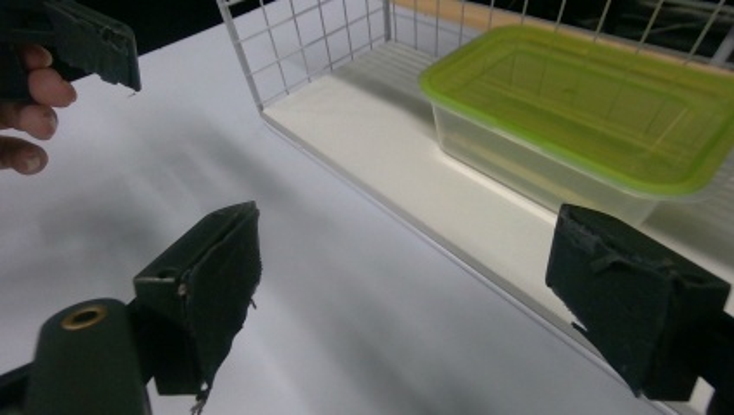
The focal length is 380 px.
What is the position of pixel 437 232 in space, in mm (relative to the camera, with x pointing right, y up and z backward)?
(40, -15, -214)

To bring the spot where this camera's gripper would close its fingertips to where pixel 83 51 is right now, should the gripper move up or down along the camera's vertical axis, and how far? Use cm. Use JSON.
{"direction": "up", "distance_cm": 7.1}

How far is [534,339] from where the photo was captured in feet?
0.60

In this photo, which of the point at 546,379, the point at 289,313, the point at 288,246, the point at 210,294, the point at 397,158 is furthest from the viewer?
the point at 397,158

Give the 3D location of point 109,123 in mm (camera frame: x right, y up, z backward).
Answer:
(-237, 77, -346)

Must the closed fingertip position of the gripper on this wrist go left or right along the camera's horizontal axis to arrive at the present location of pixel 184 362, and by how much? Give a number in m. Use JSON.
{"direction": "left", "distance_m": 0.037}

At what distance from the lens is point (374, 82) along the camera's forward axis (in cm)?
32.3

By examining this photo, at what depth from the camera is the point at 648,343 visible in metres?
0.06

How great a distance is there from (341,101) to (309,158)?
5.9cm

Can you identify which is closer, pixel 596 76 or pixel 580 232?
pixel 580 232

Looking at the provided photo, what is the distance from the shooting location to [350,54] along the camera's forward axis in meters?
0.35

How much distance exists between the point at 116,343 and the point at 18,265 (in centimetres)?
27.8

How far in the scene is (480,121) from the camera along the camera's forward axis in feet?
0.67

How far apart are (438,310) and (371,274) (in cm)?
4.3

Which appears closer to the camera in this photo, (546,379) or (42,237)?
(546,379)

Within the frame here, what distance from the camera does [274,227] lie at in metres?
0.24

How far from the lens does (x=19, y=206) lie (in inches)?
11.06

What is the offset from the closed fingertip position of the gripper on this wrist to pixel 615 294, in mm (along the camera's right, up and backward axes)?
(37, -10, 44)

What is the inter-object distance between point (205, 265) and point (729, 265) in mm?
237

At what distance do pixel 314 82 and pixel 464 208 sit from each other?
0.19 m

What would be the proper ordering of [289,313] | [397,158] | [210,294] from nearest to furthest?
1. [210,294]
2. [289,313]
3. [397,158]

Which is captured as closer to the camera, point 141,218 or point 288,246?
point 288,246

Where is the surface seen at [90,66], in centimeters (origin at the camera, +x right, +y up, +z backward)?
(-11.7, 6.0, -15.8)

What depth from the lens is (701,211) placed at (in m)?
0.20

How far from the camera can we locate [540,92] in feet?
0.90

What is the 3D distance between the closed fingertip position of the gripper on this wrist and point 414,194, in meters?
0.12

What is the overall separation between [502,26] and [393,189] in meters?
0.14
